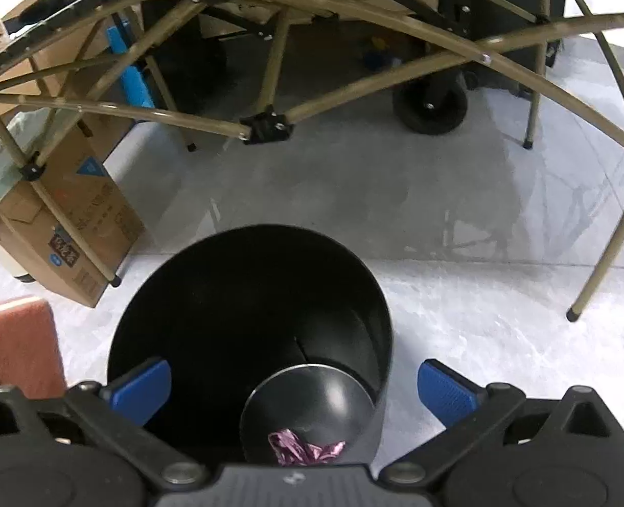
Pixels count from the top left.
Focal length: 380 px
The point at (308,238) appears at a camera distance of thirty-one centimetres.
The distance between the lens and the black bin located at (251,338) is forty-four centimetres.
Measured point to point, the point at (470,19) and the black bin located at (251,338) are seventy-one centimetres apart.
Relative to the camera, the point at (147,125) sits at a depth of one hundred eleven centimetres.
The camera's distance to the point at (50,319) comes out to eighteen centimetres.
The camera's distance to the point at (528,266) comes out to fifty-six centimetres.
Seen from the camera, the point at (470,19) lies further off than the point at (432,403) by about forty-nine centimetres.
